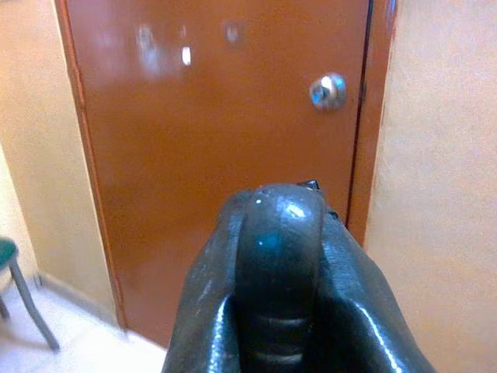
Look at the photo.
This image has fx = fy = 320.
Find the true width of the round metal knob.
about 6.4 centimeters

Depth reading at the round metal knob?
about 56.2 centimeters

